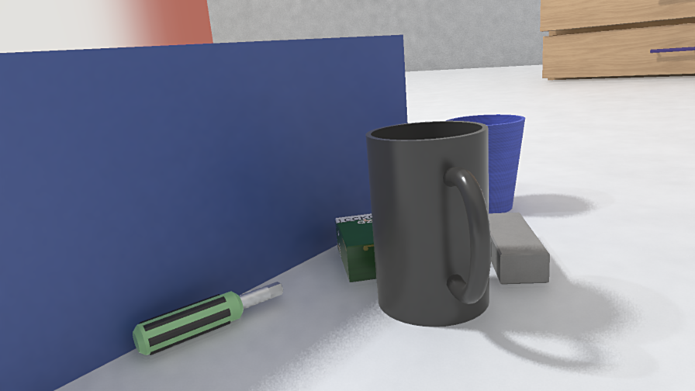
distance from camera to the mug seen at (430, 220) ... 27.3 centimetres
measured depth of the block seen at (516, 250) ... 33.1 centimetres
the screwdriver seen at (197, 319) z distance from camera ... 29.5 centimetres
